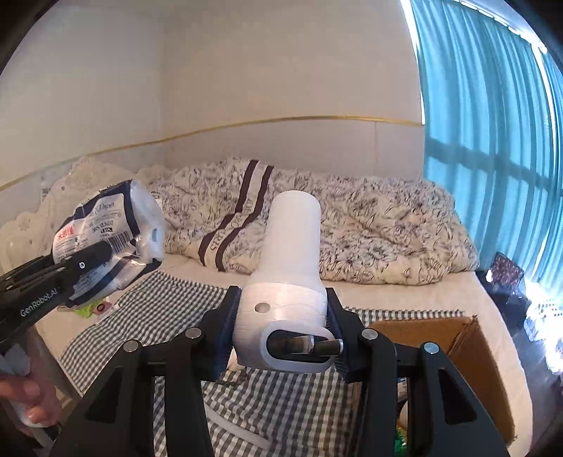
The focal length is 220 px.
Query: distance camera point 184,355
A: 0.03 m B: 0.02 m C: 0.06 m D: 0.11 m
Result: C: 0.06 m
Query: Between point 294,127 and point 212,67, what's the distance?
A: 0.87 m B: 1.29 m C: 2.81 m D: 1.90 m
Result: A: 0.87 m
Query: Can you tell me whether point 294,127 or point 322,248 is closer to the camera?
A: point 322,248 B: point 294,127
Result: A: point 322,248
